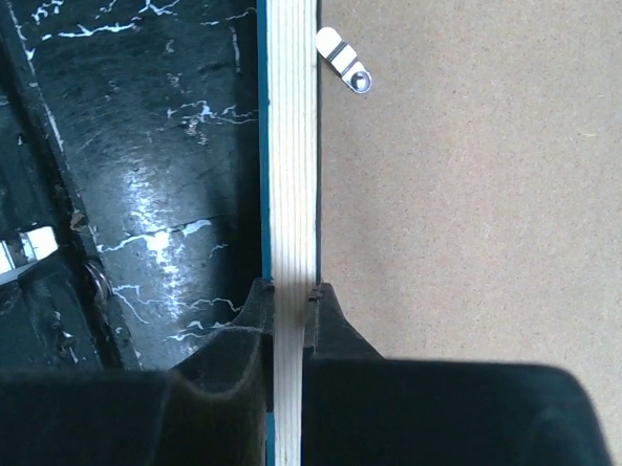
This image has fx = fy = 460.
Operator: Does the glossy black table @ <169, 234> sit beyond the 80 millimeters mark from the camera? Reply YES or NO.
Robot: YES
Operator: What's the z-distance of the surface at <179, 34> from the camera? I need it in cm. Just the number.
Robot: 17.1
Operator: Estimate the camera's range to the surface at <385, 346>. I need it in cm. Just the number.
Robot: 20.0
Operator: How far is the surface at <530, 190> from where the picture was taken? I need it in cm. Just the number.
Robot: 20.0
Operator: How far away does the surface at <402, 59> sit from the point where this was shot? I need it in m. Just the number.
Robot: 0.178
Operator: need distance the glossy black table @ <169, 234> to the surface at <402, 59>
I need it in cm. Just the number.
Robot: 11.5
